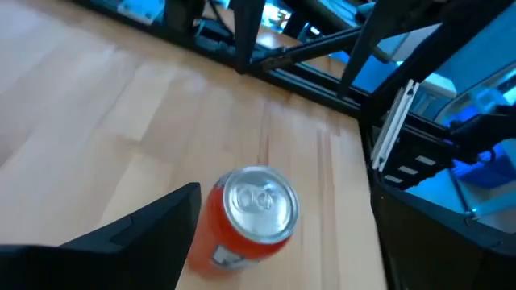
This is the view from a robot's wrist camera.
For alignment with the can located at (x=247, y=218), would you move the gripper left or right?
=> Left.
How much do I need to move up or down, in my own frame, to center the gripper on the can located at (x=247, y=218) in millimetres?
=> Down 41 mm.
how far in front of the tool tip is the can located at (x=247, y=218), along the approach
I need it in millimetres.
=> 40 mm.
